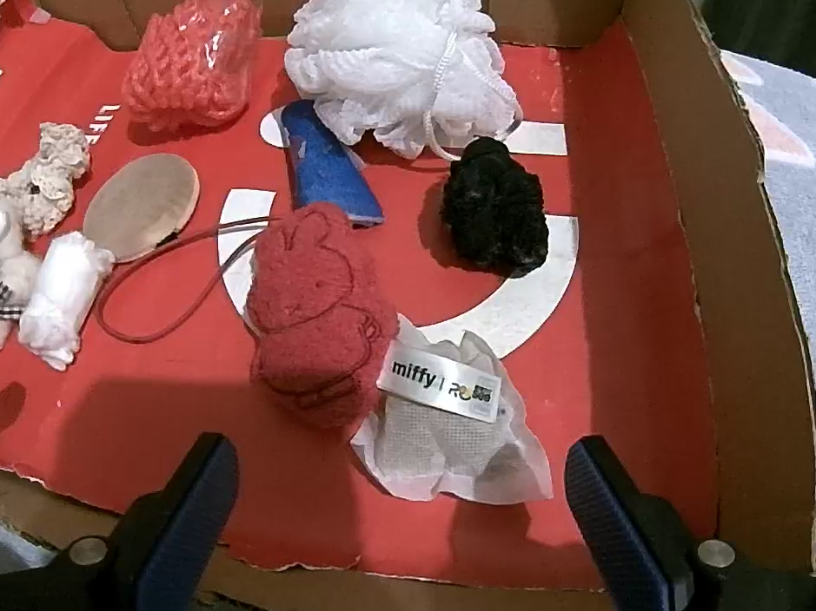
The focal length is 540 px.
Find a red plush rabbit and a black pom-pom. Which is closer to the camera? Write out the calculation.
Red plush rabbit: at (322, 318), depth: about 14.2 cm
Black pom-pom: at (491, 201), depth: about 16.2 cm
Compare the depths: 14.2 < 16.2
Answer: red plush rabbit
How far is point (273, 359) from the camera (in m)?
0.144
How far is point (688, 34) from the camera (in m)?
0.146
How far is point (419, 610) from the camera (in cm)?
10.6
